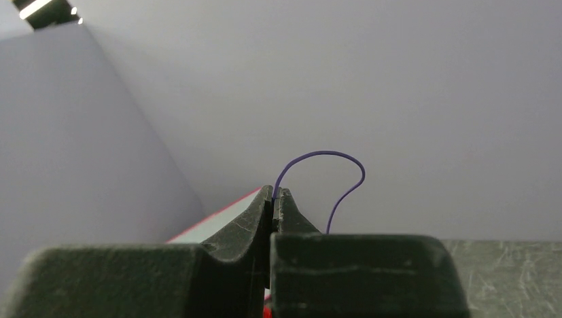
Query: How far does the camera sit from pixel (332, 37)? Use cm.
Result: approx. 64 centimeters
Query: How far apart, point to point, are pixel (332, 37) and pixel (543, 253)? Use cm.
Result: approx. 70 centimeters
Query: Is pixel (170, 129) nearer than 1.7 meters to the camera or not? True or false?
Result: true
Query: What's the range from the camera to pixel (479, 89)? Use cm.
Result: approx. 58 centimeters
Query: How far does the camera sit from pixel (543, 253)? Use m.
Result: approx. 0.66 meters
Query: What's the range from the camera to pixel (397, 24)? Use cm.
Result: approx. 58 centimeters
